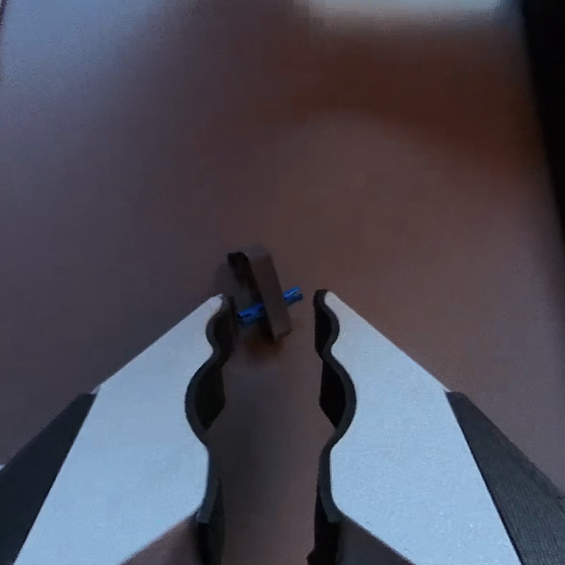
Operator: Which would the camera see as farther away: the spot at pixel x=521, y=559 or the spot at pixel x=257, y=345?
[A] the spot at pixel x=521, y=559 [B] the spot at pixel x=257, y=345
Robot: B
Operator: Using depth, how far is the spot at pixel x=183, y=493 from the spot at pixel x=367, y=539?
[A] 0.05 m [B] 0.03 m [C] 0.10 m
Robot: B
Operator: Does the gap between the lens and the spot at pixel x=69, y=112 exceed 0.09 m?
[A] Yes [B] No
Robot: A
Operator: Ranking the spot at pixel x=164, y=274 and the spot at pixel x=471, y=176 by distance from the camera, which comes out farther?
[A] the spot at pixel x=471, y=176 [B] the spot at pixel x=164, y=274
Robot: A
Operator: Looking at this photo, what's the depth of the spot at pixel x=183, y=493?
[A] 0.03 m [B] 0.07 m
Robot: B
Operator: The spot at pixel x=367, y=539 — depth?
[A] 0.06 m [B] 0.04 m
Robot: A
